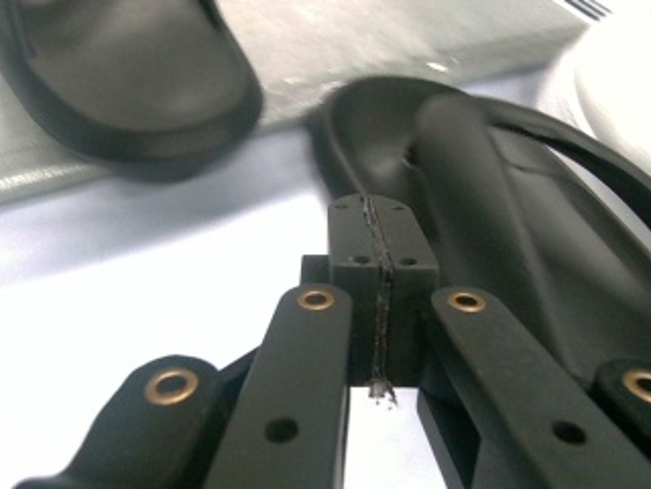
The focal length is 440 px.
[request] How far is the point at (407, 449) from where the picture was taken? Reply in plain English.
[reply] The depth is 14.2 centimetres.
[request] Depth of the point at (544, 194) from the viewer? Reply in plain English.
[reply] About 19.1 centimetres.
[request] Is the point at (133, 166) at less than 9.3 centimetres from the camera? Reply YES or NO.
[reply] NO.
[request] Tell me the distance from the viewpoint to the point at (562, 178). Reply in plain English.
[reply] I'd say 19.7 centimetres.
